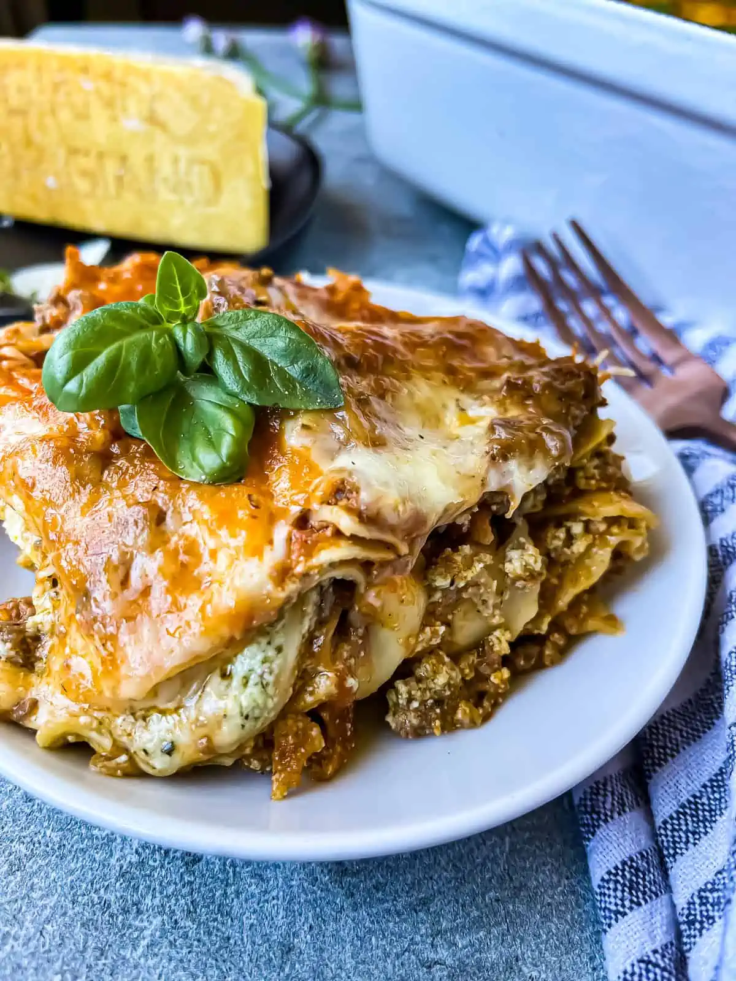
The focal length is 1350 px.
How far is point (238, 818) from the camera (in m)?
0.23
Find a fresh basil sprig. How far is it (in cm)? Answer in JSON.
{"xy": [189, 373], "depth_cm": 25.1}
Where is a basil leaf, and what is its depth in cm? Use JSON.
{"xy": [271, 361], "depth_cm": 24.8}
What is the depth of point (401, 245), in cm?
46.5
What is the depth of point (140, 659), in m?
0.23
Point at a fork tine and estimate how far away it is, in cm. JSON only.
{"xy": [608, 316], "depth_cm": 36.4}
